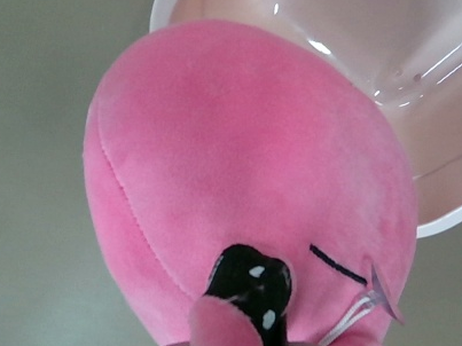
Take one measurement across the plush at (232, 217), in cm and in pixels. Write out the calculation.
Real size ≈ 14.9 cm
Edge pixels: (114, 277), (395, 136)
Size in pixels = √((395 − 114)² + (277 − 136)²) = 314 px
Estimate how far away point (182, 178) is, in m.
0.179
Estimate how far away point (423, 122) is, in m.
0.387
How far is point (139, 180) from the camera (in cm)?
18.4
